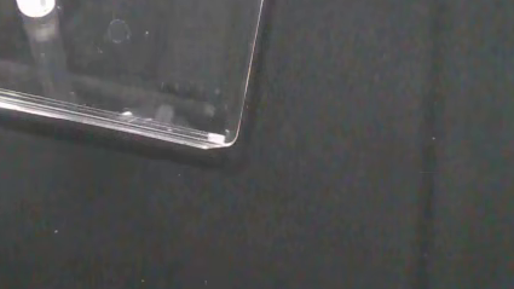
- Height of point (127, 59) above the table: 0 mm.
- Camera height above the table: 301 mm.
